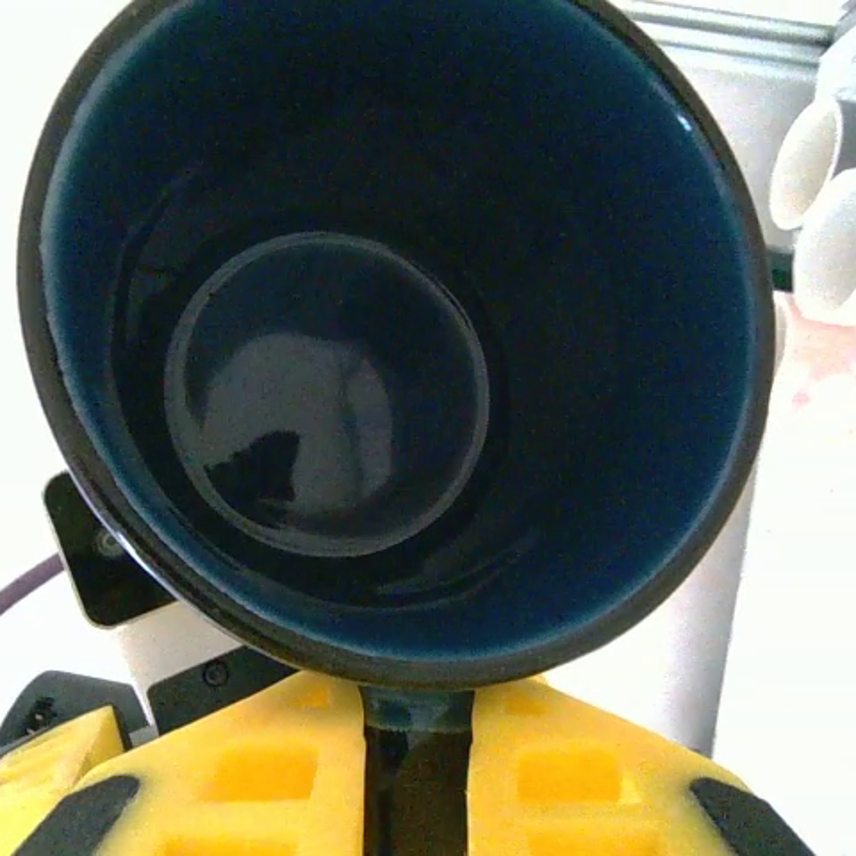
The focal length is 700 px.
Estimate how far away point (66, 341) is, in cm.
6.9
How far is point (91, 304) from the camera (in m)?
0.084
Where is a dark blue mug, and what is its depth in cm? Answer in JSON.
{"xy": [396, 339], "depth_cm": 14.0}
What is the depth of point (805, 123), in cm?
46.0
